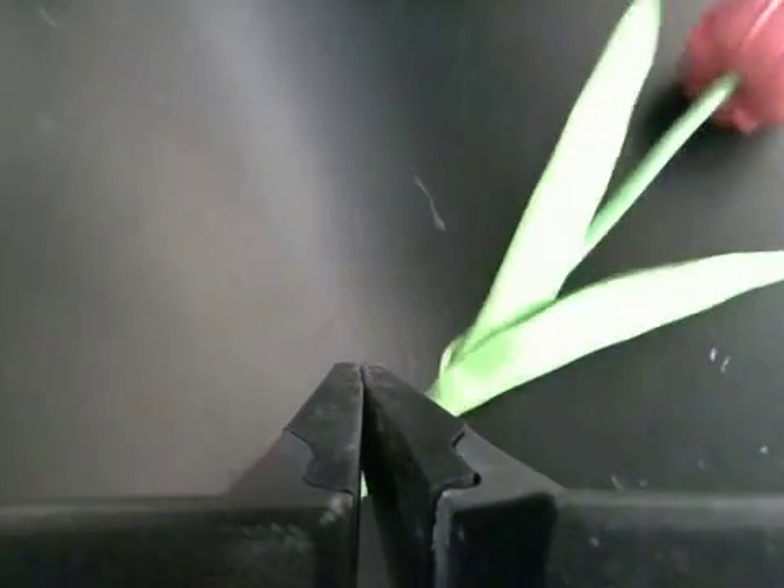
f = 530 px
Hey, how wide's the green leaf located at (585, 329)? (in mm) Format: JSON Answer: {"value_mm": 15}
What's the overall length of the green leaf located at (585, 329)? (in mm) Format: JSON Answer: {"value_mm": 89}
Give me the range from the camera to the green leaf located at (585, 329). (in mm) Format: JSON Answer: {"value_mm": 134}
